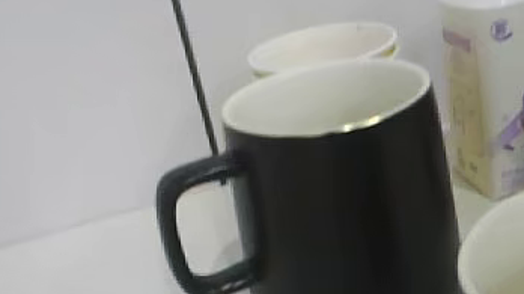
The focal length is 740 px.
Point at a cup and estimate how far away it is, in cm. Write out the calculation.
Pixel: (335, 162)
Endpoints: (162, 236), (448, 186)
Apparent span = sqrt((448 - 162)**2 + (236 - 186)**2) = 290 px
Real span ~ 10.8 cm
Depth = focal length * real span / apparent span = 740 * 10.8 / 290 = 27.6 cm
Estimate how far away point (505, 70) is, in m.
0.34
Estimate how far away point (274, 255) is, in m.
0.28
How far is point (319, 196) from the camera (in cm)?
25.6
